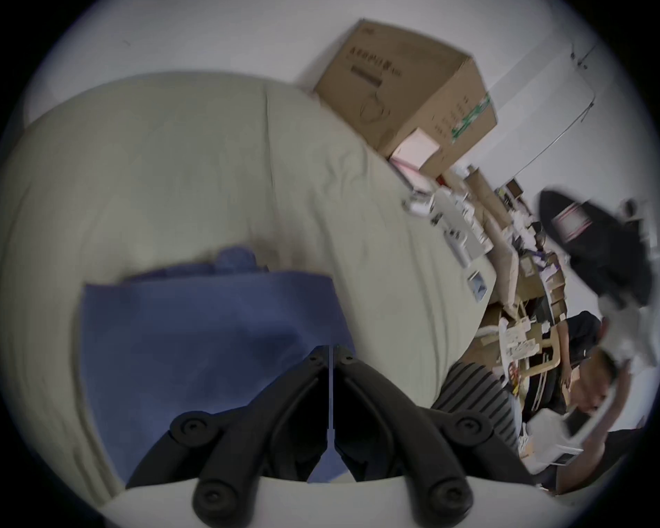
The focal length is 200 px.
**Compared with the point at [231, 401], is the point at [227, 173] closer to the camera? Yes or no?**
No.

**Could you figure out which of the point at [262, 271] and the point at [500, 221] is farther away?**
point at [500, 221]

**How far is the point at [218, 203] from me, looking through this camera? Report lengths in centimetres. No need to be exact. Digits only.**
20

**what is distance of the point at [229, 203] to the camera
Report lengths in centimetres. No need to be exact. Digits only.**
21

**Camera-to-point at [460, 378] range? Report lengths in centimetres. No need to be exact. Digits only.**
26

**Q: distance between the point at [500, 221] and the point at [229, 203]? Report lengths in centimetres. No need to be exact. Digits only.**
166

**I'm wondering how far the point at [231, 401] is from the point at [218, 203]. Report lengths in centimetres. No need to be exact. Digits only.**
20

